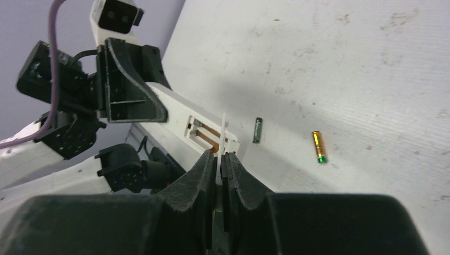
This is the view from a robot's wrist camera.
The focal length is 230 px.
Is the copper-tipped battery at 316,134 to the left of the robot's fingers? (yes/no)
Answer:
no
Looking at this photo, which direction (right or left) should the gripper shift to line up with the green-black battery at 258,124?
Answer:
right
